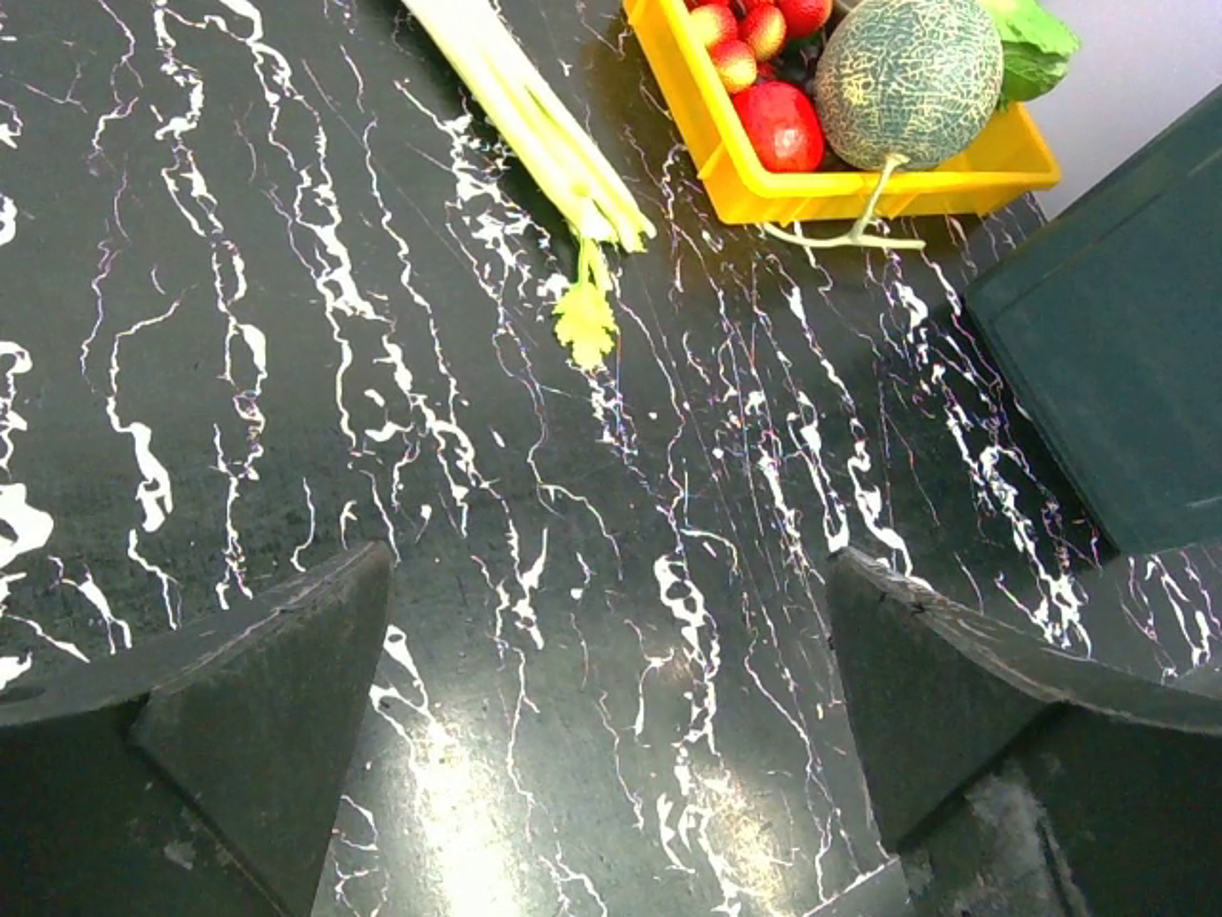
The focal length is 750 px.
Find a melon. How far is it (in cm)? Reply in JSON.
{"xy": [909, 71], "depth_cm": 46.0}
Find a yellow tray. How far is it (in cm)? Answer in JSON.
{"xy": [999, 157], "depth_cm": 69.5}
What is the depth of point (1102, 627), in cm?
56.4
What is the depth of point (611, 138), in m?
0.540
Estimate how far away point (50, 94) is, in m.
0.383
